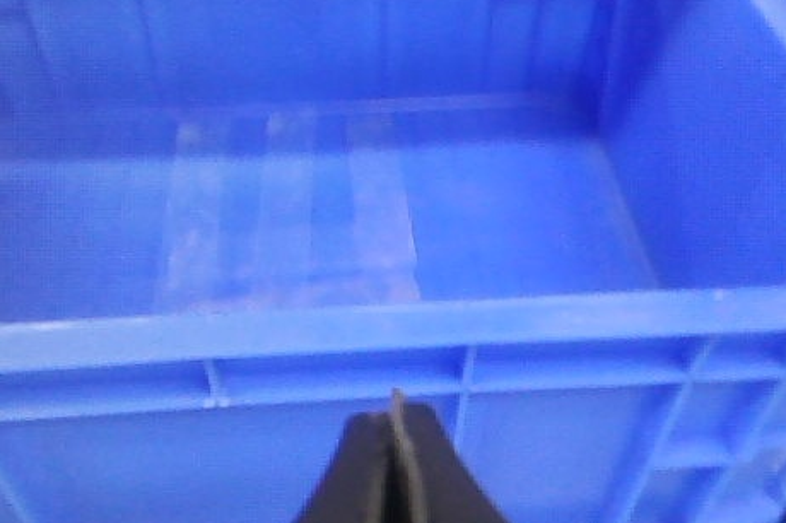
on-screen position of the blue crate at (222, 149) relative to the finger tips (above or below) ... above
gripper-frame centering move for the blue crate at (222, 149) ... 9.9 cm left / 5.6 cm down
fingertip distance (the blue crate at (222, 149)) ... 41.8 cm
